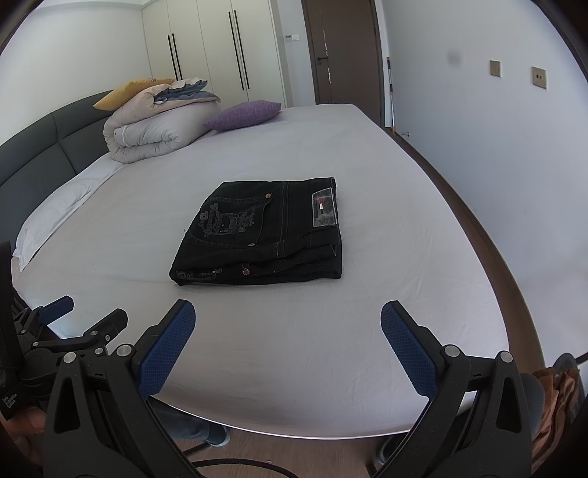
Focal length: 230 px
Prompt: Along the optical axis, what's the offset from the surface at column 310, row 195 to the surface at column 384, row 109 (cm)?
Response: by 210.7 cm

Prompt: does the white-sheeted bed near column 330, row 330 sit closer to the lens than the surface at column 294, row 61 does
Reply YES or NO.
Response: YES

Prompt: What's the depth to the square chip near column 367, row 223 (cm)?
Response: I can't see the square chip here.

